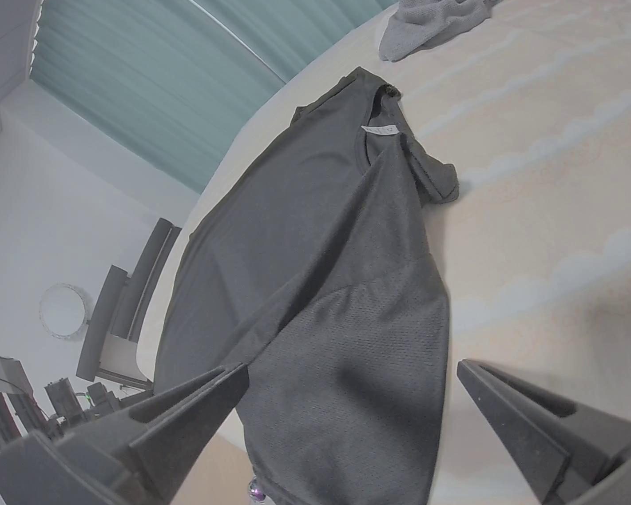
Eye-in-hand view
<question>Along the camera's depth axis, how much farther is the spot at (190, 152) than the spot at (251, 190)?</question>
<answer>160.3 centimetres.</answer>
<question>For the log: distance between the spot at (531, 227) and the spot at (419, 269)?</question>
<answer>6.3 centimetres.</answer>
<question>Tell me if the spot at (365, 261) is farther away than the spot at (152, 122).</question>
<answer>No.</answer>
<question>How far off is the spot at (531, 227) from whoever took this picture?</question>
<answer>8.3 centimetres.</answer>
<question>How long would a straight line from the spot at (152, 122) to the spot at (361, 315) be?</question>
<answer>252.5 centimetres.</answer>
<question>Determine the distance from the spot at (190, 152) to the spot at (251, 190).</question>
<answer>212.1 centimetres.</answer>
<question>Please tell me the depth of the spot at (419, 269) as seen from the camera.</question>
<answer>11.2 centimetres.</answer>
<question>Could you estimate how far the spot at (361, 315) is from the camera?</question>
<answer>12.6 centimetres.</answer>
